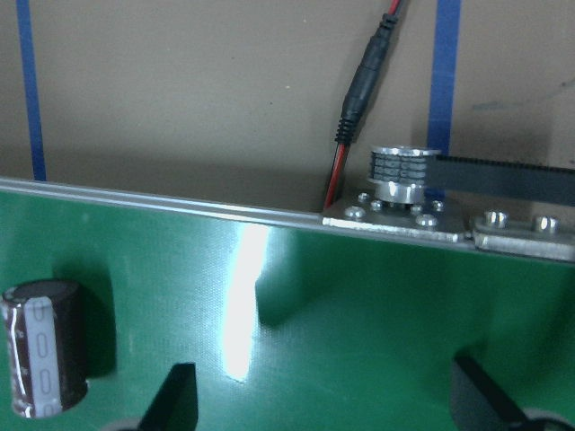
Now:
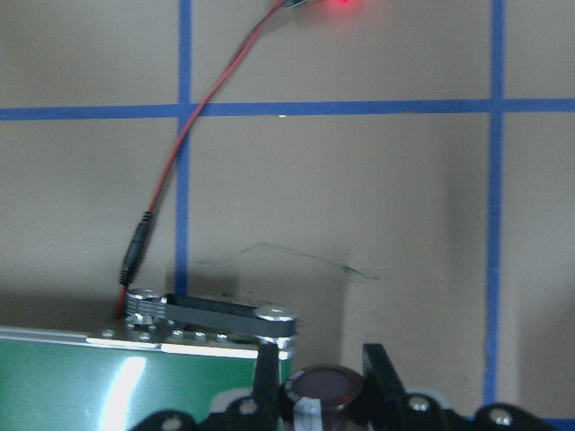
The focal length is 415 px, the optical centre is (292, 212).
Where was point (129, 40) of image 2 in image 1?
out of view
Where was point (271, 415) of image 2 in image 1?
on the gripper
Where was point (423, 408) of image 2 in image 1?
on the gripper
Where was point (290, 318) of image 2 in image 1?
out of view
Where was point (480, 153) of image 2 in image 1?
out of view
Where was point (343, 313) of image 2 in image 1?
out of view
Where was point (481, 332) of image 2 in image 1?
out of view
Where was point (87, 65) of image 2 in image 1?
out of view
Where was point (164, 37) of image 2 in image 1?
out of view
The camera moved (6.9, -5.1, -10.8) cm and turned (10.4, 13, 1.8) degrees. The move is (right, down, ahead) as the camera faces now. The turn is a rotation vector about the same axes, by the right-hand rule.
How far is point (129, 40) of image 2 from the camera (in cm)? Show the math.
In image 1: out of view, so can't triangulate
Estimated depth ≈ 31.6 cm
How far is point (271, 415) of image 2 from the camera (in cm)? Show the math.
In image 1: it moves with the camera, so can't triangulate
Estimated depth ≈ 11.0 cm
